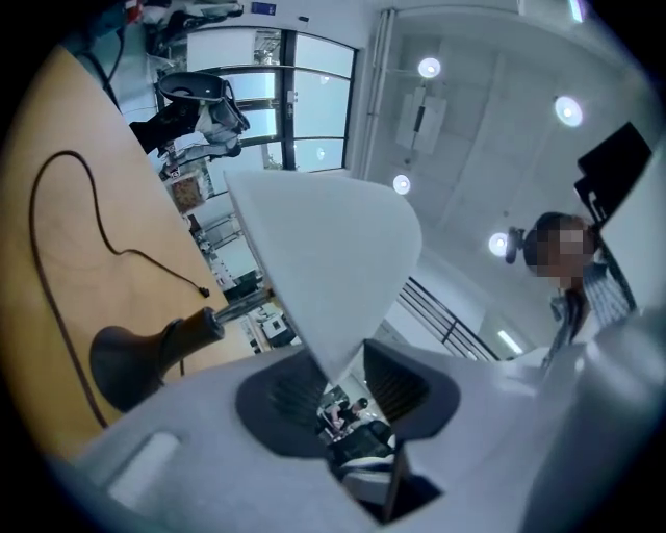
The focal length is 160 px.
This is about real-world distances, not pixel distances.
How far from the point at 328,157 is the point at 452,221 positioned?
138.89 inches

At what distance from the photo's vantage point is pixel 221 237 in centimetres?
300.7

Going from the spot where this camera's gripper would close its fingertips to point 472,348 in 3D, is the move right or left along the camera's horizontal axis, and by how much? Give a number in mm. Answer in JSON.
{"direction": "right", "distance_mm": 2447}

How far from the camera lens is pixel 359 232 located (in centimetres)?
11.2

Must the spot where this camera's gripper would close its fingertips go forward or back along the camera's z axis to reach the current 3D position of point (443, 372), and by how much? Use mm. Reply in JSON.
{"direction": "back", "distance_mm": 56}

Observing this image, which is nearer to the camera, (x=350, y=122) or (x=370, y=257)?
(x=370, y=257)

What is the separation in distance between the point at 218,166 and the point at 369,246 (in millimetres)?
3860

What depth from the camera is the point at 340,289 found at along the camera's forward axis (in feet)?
0.33

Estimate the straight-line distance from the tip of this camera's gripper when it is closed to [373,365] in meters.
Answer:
0.03

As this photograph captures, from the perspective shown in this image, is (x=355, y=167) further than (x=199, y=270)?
Yes

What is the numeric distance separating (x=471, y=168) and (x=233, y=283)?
20.812ft

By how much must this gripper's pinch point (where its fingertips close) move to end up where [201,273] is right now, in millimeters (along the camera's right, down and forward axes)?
(-455, -27, 306)

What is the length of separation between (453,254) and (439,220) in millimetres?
897

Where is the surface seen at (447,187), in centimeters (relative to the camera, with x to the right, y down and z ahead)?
(248.9, -175.9, 291.5)

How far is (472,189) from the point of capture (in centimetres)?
248.1

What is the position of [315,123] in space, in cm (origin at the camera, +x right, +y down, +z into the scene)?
(-52.4, -331.2, 288.7)

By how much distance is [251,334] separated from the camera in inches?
91.06

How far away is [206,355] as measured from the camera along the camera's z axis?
0.23 m

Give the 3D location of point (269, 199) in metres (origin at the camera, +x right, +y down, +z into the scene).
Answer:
(-0.040, -0.039, 0.083)

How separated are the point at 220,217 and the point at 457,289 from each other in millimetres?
5500

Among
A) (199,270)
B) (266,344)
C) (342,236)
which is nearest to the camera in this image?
(342,236)

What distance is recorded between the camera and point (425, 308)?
274.0cm

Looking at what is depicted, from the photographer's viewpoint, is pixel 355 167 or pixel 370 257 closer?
pixel 370 257

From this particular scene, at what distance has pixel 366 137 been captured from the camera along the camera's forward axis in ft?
11.36

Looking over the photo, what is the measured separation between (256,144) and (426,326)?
4872 mm

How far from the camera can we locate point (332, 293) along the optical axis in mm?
97

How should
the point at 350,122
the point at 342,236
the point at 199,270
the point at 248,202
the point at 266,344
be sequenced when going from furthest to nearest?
1. the point at 350,122
2. the point at 266,344
3. the point at 199,270
4. the point at 342,236
5. the point at 248,202
